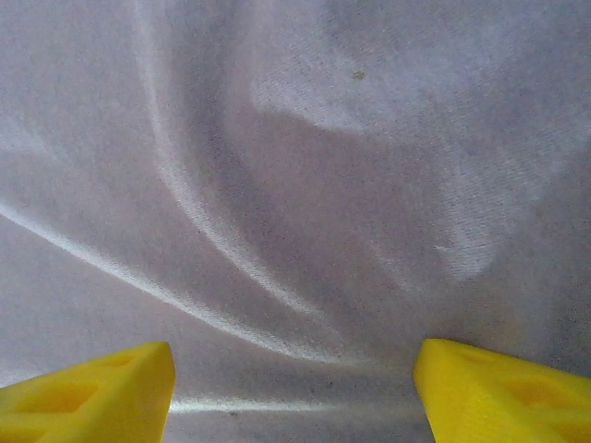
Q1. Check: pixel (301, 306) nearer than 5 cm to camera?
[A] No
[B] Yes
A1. [A] No

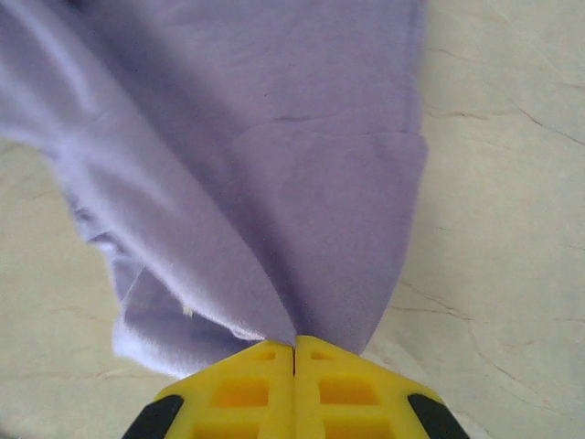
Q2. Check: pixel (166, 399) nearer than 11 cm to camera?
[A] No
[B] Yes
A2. [B] Yes

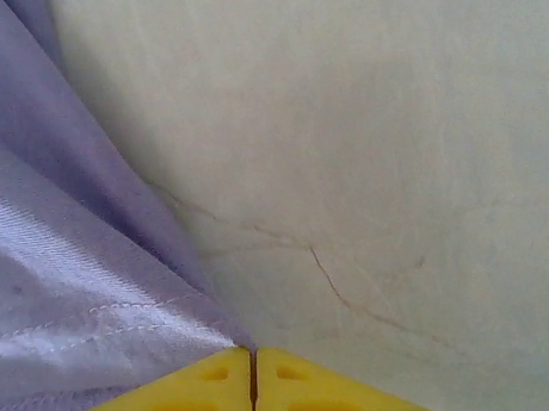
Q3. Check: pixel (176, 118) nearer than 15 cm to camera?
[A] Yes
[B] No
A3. [A] Yes

